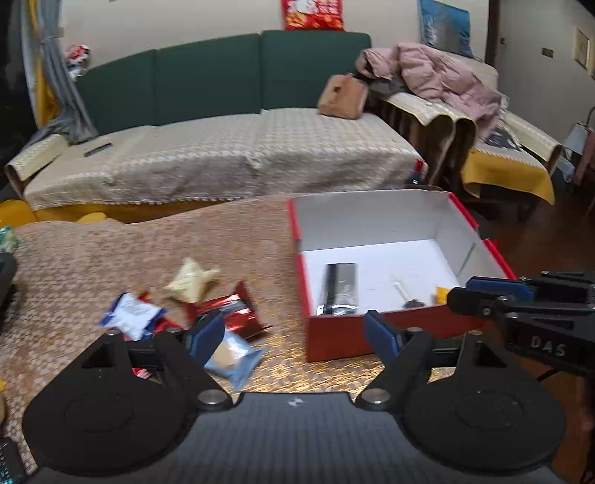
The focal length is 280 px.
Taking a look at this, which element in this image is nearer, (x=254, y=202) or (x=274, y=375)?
(x=274, y=375)

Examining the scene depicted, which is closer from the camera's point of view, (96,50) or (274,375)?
(274,375)

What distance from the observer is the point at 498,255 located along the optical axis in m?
0.304

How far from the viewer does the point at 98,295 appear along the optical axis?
0.391 meters

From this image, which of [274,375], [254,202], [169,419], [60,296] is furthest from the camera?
[254,202]

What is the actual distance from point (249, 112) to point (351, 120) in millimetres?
559

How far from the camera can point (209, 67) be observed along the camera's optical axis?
122.2cm

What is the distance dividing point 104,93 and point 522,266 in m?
2.523

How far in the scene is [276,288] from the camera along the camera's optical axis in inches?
16.31

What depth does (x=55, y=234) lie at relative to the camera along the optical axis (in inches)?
20.38

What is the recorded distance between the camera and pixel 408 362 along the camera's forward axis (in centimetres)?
7.8

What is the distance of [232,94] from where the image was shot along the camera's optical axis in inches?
51.60

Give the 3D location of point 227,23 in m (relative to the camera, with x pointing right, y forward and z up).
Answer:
(-0.389, 1.178, 1.294)

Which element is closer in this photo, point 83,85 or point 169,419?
point 169,419

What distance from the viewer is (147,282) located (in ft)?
1.370

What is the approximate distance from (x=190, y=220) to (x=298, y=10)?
4.551 ft

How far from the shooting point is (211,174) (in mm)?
981

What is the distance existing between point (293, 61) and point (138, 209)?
1077 mm

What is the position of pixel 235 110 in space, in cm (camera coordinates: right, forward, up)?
(-32.0, 135.7, 74.8)

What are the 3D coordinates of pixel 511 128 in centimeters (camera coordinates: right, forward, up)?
(136.4, 124.0, 75.7)

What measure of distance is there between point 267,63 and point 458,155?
3.499 ft

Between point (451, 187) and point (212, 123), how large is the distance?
119.7 centimetres

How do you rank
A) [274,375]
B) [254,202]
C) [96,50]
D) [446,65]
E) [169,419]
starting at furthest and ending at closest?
[96,50] > [446,65] > [254,202] > [274,375] > [169,419]
